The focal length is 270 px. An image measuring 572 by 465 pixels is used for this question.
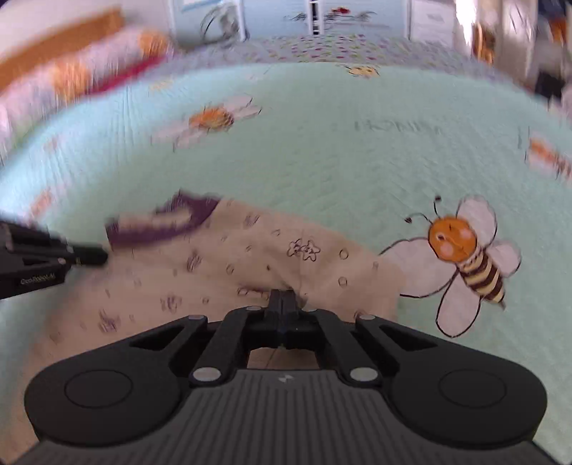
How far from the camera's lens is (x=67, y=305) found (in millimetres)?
144

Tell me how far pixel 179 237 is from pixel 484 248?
0.237m

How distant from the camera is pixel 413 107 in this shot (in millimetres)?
362

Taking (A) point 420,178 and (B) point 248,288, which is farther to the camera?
(A) point 420,178

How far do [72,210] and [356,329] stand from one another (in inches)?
15.94

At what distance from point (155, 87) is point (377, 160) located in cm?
83.4

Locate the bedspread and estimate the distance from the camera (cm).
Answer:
(322, 161), 27.5 cm

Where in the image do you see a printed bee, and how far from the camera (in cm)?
(472, 258), 16.9 cm

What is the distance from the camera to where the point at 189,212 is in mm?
198

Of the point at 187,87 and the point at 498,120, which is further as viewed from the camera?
the point at 187,87

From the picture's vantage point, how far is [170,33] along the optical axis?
181.2 cm

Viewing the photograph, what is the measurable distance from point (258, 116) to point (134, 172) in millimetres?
204

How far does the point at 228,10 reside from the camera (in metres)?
1.639

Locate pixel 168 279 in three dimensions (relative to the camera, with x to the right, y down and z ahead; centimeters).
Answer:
(-7.5, 2.9, 15.6)

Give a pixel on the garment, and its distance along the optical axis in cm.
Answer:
(232, 258), 15.7 cm

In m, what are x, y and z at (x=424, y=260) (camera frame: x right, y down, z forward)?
(0.099, 0.019, 0.176)

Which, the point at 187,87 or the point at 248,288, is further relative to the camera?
the point at 187,87

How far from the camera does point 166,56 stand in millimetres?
1165

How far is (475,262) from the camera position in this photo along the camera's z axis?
0.166m

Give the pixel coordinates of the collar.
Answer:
(168, 225)

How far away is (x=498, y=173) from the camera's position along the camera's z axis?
0.766ft
